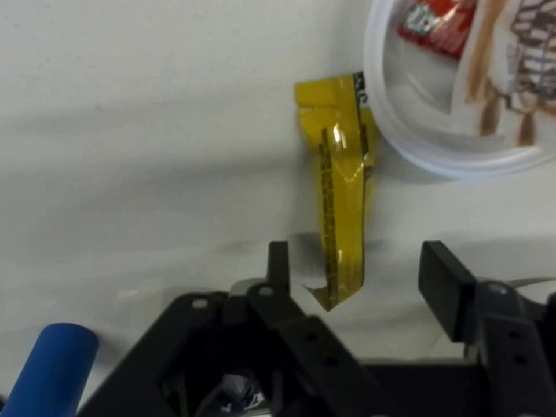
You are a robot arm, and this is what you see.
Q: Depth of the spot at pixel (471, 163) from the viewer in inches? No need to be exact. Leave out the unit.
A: 6
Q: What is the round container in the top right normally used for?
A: holding food or small items
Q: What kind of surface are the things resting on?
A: a smooth white surface
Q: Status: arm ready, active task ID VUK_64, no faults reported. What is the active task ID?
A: The active task ID is VUK_64.
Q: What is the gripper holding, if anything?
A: nothing
